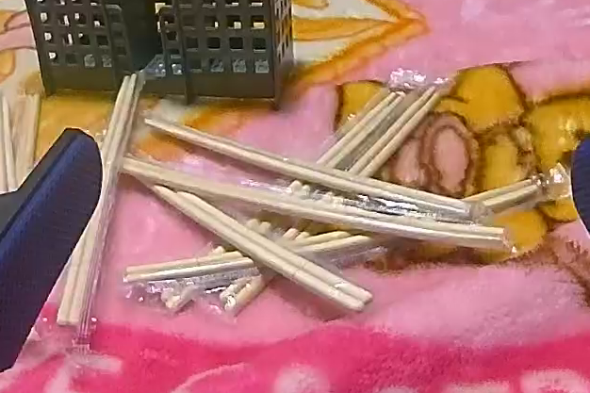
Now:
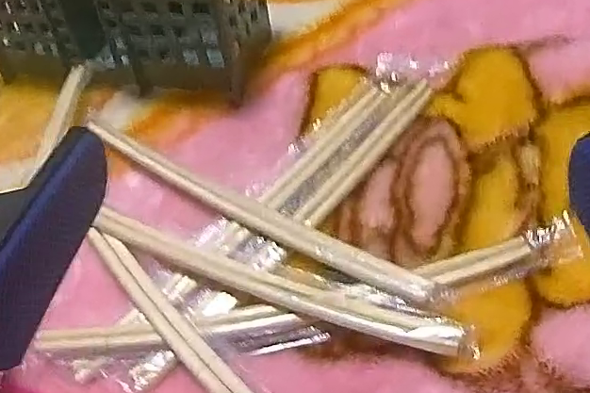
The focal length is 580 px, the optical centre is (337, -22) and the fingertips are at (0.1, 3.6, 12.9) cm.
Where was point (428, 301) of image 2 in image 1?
[471, 216]
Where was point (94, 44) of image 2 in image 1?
[146, 56]
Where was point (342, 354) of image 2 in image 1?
[405, 265]
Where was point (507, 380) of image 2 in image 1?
[545, 256]
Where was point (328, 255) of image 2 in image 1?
[385, 193]
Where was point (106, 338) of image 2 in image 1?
[200, 266]
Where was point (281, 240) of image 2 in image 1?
[342, 189]
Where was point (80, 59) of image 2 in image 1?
[132, 70]
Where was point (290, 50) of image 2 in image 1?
[313, 72]
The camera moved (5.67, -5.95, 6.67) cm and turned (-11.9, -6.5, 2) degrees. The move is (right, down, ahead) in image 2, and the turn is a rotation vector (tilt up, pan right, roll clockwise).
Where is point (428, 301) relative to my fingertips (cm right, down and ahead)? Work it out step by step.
Match in image 1: (471, 216)
Lens distortion: too large to triangulate
Depth: about 17.6 cm
Right of the camera: about 3.1 cm
Down from the camera: about 11.2 cm
From the fingertips = (right, down, depth) - fingertips = (3.1, 11.2, 17.6) - (0.1, 3.6, 12.9) = (3.0, 7.6, 4.7) cm
Between the fingers? no
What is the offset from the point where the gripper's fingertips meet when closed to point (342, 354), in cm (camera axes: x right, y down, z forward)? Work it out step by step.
Match in image 1: (405, 265)
Lens distortion: too large to triangulate
Depth: about 17.1 cm
Right of the camera: about 0.2 cm
Down from the camera: about 13.1 cm
From the fingertips = (right, down, depth) - fingertips = (0.2, 13.1, 17.1) - (0.1, 3.6, 12.9) = (0.1, 9.5, 4.2) cm
Between the fingers? no
